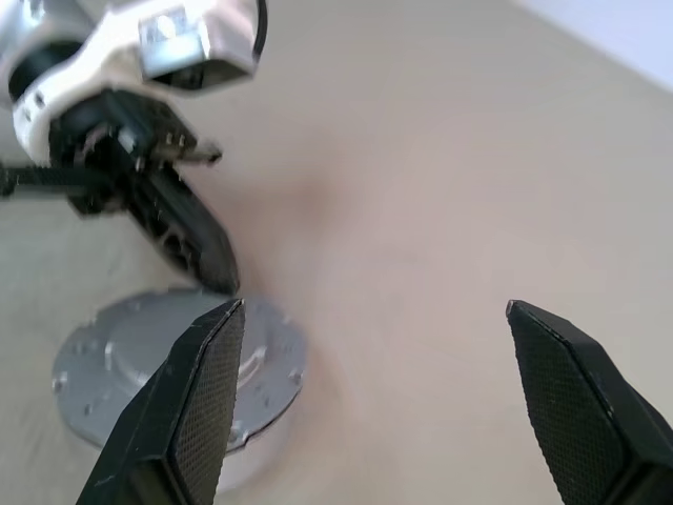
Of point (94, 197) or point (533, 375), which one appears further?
point (94, 197)

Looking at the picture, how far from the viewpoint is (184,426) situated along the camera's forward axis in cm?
6.5

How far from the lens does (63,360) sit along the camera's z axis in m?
0.14

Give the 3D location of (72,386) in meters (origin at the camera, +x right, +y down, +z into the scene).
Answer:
(-0.084, 0.043, 0.131)

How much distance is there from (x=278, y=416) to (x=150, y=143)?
11.9 centimetres

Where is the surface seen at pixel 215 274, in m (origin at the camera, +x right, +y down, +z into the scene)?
(-0.053, 0.010, 0.183)

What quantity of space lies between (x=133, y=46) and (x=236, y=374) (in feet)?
0.45

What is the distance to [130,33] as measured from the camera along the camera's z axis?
15.8 centimetres

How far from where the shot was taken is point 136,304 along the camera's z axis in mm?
163

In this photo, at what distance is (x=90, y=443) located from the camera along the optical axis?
0.12 meters

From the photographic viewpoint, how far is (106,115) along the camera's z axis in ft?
0.56

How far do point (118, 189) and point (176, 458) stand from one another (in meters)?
0.16

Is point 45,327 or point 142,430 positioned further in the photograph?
point 45,327

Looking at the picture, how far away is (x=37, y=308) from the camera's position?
0.20 meters

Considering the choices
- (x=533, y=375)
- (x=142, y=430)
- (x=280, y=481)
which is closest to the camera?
(x=142, y=430)

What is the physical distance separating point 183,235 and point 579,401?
160 millimetres

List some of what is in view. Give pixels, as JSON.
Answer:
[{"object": "housing", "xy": [159, 368]}]

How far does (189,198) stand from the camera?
18.9 cm
